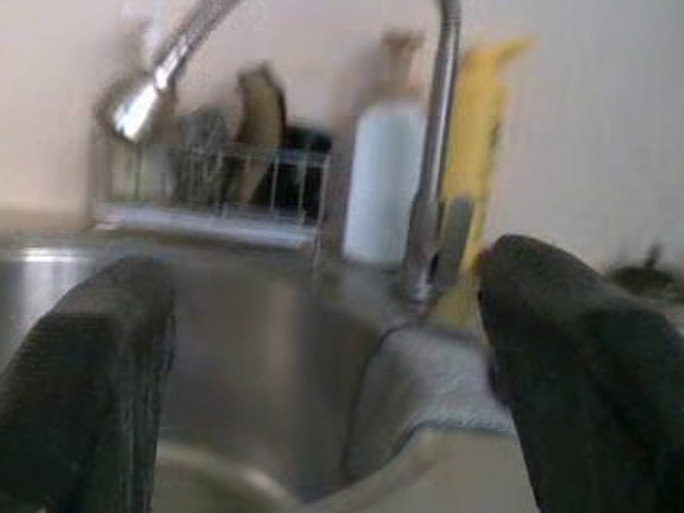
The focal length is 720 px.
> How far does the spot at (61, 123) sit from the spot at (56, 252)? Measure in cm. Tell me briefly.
The Euclidean distance from the spot at (56, 252) to the spot at (61, 123) measures 14.9 centimeters.
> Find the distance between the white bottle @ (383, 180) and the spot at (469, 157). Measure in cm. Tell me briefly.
The distance separating the white bottle @ (383, 180) and the spot at (469, 157) is roughly 6.8 centimeters.
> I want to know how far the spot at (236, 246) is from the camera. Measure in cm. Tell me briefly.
The distance between the lens and the spot at (236, 246) is 58.7 centimeters.
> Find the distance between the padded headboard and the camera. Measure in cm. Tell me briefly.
I can't tell, because I don't see any padded headboard.
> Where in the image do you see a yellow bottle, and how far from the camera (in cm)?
(474, 150), 56.2 centimeters
